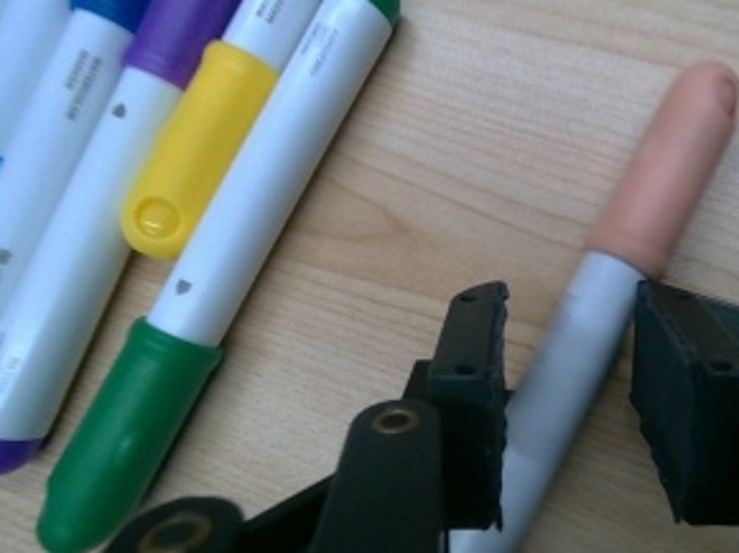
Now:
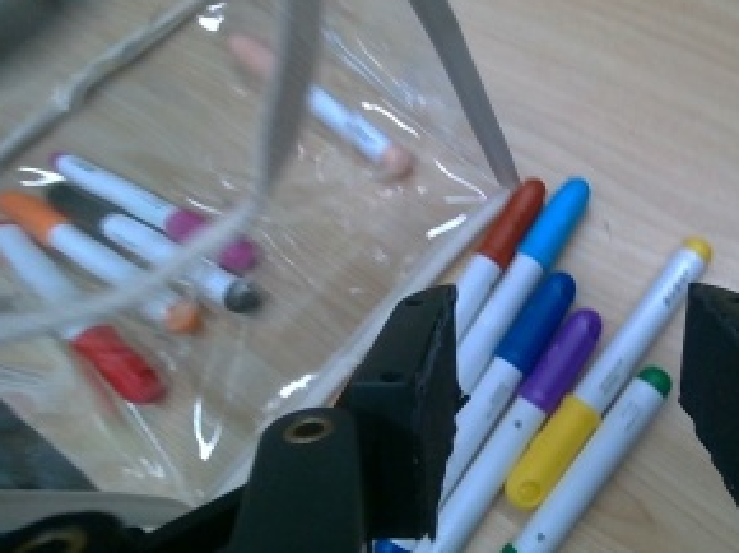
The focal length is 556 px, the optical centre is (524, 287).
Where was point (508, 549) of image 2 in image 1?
[138, 326]
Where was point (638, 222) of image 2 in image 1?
out of view
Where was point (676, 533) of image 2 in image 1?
[450, 240]
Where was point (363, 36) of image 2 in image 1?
out of view
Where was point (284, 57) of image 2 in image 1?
out of view
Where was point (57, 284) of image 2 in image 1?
out of view
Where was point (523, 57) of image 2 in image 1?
out of view
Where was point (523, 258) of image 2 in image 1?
out of view
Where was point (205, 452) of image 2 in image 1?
out of view
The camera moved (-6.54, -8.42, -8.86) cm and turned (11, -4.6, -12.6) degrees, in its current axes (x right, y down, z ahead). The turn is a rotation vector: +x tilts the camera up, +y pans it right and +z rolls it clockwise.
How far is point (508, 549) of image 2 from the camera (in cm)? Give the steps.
Match in image 1: (138, 326)
Lens distortion: small
Without the rotation = (138, 326) rotated by (-11, 4.6, 12.6) degrees = (184, 351)
Disparity in x = 184 - 508 = -324 px
Pixels from centre = 184 - 524 = -340 px
Depth = (focal length * move right - pixels from centre * move ahead) / disparity = (556 * (-6.54) - (-340) * (-8.86)) / (-324) = (-3636.24 - 3012.4) / (-324) = -6648.64 / (-324) = 20.5 cm
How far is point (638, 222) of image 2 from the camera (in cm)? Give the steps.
Match in image 1: out of view, so can't triangulate
Depth by eye: about 26.2 cm
